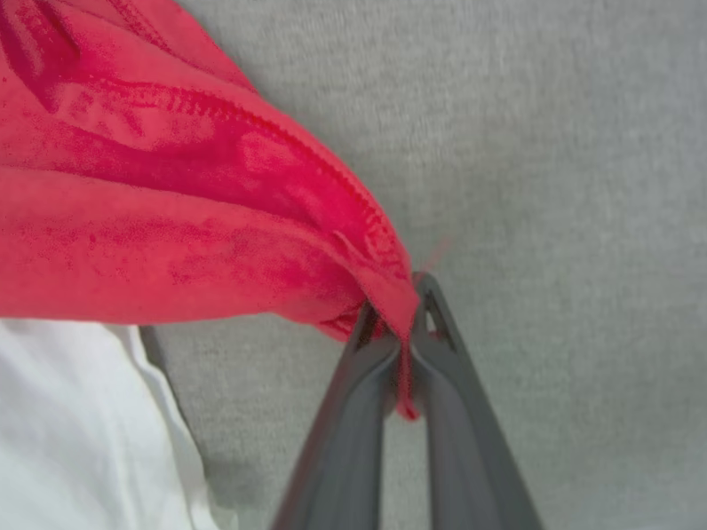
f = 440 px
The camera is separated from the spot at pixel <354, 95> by 13.9 cm.
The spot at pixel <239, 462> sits 15.6 cm from the camera.
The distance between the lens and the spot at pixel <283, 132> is 11.9 cm.
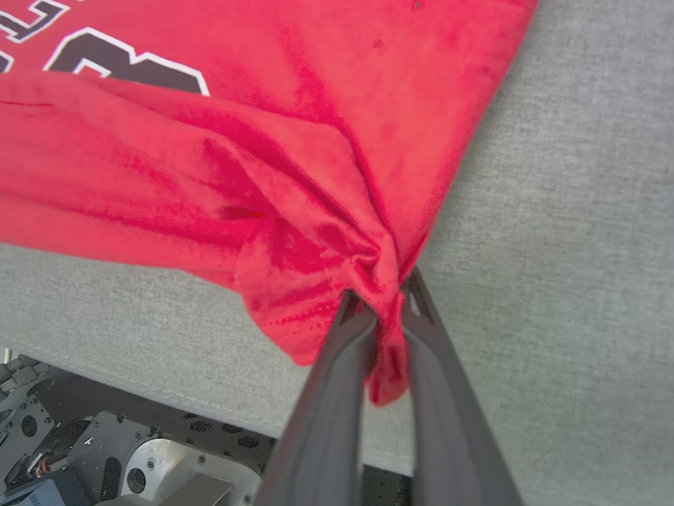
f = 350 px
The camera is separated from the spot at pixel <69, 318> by 19.0 cm.
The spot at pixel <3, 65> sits 17.1 cm from the camera.
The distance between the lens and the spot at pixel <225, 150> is 13.4 cm.
